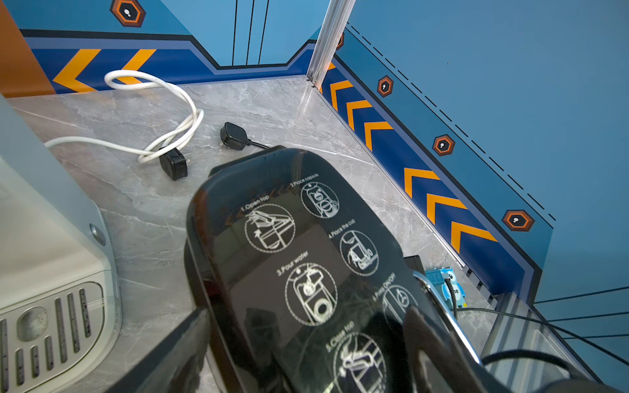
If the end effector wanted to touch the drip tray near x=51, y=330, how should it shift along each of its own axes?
In the end effector's own frame, reaching the drip tray near x=51, y=330 takes a move of 24.4 centimetres to the left, 11.6 centimetres down and 6.9 centimetres forward.
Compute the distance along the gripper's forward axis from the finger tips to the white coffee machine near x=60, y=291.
Something like 9.6 centimetres.
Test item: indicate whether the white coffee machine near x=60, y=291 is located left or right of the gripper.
Left.
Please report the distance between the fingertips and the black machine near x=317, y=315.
I'd put it at 0.9 centimetres.
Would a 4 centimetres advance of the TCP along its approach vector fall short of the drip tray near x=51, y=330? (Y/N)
Y.
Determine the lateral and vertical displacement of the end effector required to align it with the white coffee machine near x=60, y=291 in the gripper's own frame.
Move 25.3 centimetres to the left and 9.7 centimetres down.
